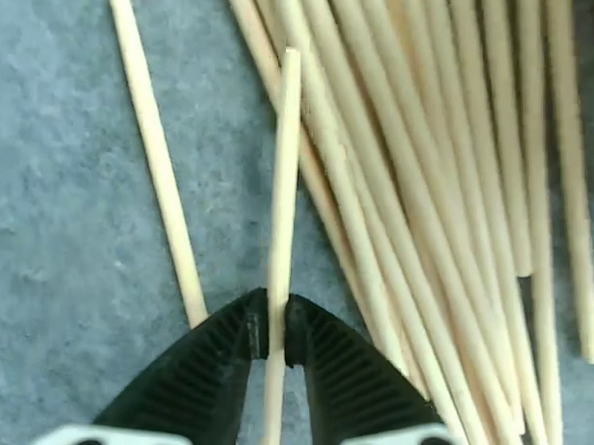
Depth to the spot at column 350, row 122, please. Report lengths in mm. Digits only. 118
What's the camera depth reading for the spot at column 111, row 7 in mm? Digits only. 112
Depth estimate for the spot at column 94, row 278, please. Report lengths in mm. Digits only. 129
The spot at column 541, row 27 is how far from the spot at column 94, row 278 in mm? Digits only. 145
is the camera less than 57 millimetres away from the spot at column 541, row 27 nope
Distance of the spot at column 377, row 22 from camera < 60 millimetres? nope
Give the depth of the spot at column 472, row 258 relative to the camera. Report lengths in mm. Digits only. 129
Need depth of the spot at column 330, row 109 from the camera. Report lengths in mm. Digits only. 117
